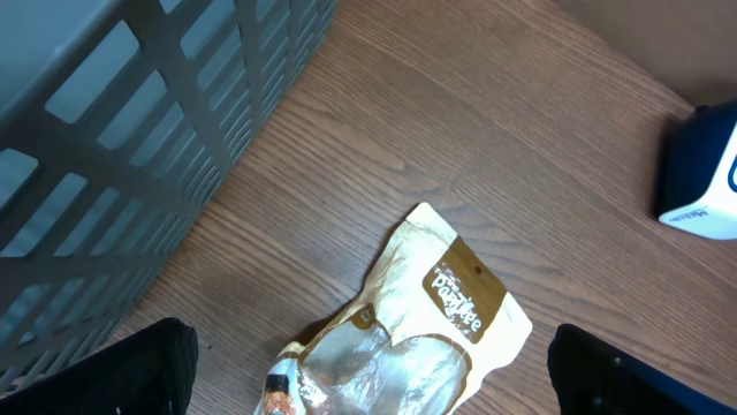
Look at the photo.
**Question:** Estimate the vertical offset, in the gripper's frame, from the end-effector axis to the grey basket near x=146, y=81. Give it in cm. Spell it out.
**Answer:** Up by six centimetres

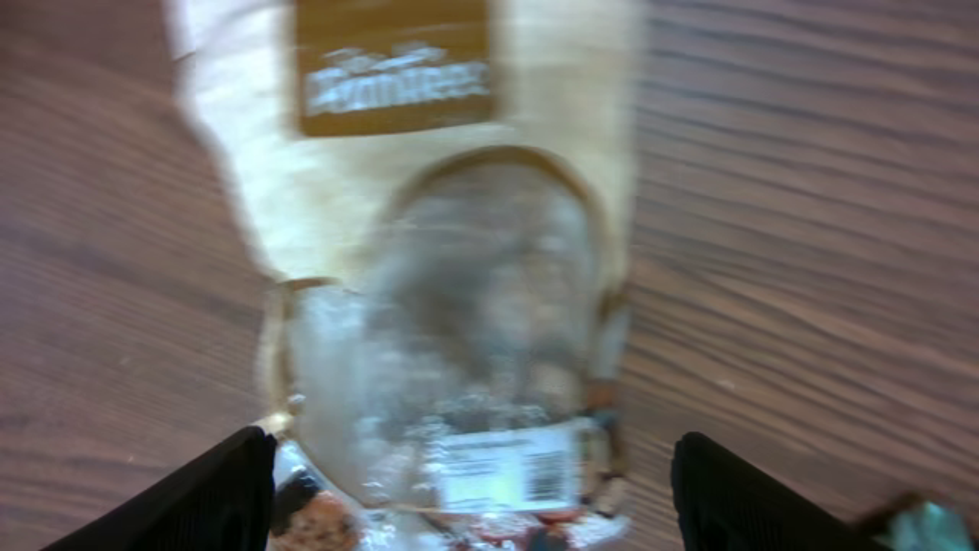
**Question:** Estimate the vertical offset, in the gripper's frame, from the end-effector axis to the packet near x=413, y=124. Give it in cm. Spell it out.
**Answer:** Up by five centimetres

